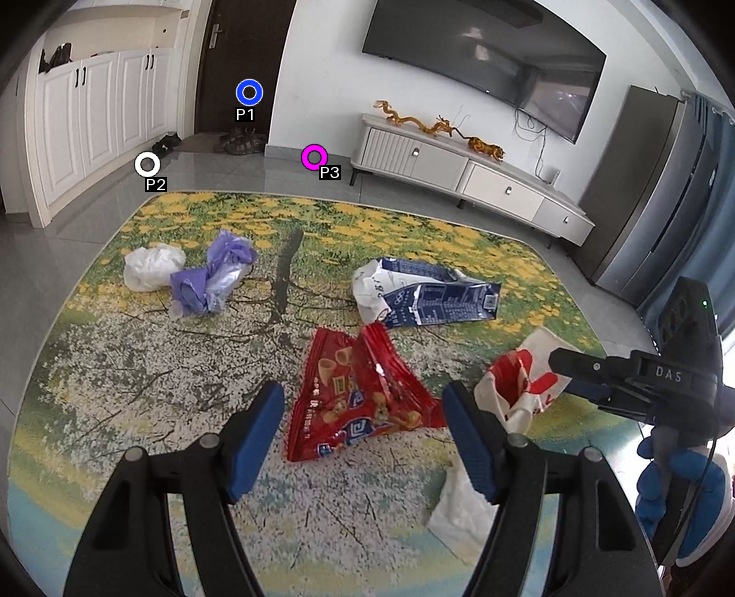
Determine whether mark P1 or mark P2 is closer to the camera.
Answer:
Mark P2.
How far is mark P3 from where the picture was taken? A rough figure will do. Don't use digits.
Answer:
One hundred sixty-five centimetres.
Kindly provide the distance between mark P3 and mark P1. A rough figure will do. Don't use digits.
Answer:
One hundred four centimetres.
